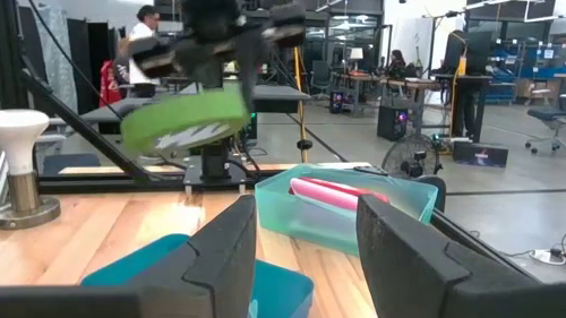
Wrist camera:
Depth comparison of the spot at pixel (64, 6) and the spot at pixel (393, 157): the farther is the spot at pixel (64, 6).
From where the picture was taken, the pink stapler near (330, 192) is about 0.5 m away.
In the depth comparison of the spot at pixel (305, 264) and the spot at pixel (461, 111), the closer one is the spot at pixel (305, 264).
